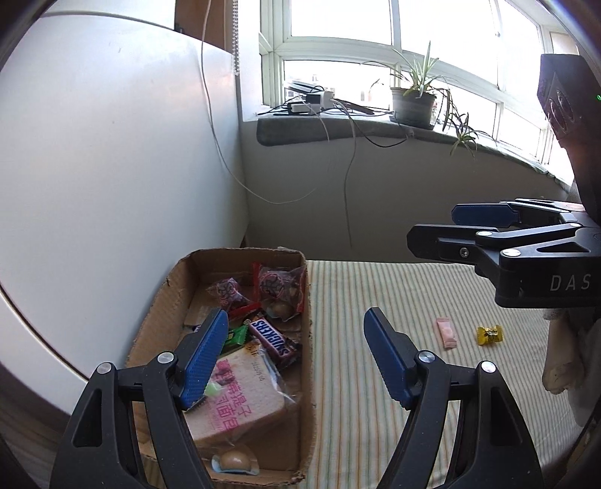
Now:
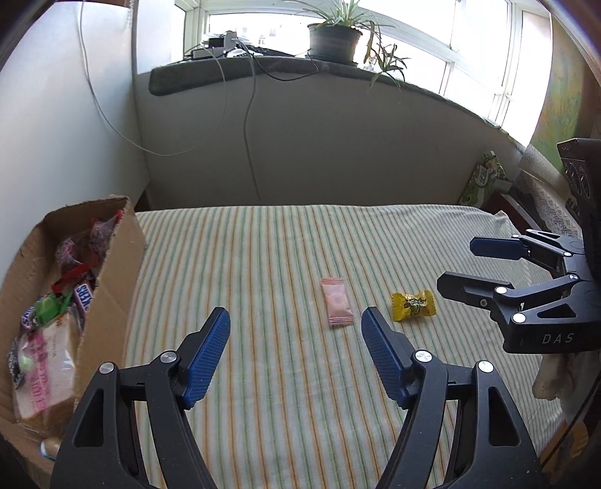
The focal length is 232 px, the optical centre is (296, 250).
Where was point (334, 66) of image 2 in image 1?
[418, 131]
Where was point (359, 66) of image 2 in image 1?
[436, 129]
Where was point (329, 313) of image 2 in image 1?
[444, 340]
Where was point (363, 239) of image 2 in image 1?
[457, 290]
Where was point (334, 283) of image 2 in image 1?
[444, 320]
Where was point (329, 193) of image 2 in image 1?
hidden
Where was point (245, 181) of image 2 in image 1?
[341, 231]
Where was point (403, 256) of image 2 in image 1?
[482, 302]
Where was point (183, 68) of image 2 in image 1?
[290, 123]
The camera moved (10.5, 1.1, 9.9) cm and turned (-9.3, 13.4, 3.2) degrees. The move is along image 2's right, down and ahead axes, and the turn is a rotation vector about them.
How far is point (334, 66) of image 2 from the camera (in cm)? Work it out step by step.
In image 1: (418, 131)
Lens distortion: too large to triangulate
Estimated depth ≈ 42.1 cm
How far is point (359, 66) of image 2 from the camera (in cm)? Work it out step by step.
In image 1: (436, 129)
Lens distortion: too large to triangulate
Estimated depth ≈ 43.9 cm
